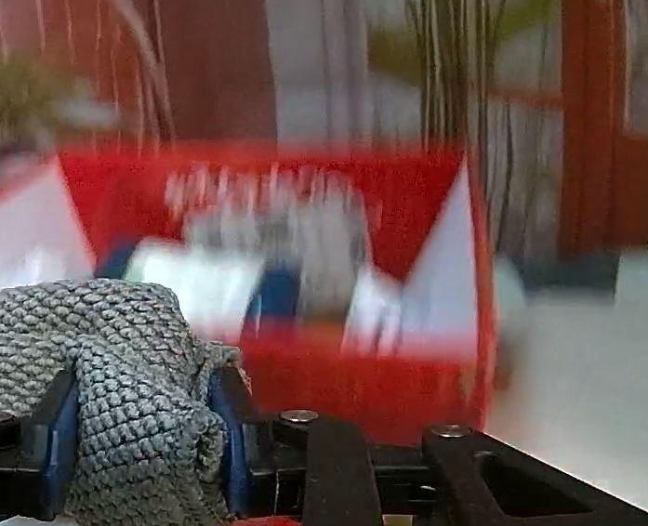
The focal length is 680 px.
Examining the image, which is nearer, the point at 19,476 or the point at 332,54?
the point at 19,476

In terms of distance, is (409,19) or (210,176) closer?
(210,176)

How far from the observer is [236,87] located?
68.2 centimetres

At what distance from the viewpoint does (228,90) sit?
68.5cm

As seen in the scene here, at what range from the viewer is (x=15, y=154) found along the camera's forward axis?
741mm

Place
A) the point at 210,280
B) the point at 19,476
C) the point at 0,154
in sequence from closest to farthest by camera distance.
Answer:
1. the point at 19,476
2. the point at 210,280
3. the point at 0,154

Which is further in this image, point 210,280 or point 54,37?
point 54,37

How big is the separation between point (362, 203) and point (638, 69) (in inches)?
13.97

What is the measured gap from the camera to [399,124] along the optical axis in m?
0.679

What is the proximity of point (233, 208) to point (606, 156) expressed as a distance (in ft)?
1.299

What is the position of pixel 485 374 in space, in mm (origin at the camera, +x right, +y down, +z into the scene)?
(59, 40, 245)

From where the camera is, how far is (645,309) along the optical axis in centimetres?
51.0

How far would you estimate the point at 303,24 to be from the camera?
25.42 inches

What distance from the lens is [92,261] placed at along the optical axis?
0.523 metres

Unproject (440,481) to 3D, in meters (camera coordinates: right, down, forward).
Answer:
(0.016, 0.028, 0.086)

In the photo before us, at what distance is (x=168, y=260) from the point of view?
469mm

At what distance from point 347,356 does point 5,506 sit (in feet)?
0.569

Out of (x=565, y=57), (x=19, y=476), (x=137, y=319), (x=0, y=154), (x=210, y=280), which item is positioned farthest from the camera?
(x=0, y=154)

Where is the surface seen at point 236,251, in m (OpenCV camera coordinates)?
(-0.063, -0.008, 0.497)

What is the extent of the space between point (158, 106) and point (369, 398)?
20.71 inches

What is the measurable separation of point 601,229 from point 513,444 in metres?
0.374

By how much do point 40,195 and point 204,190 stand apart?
12.1 centimetres

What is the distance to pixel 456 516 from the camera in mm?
78
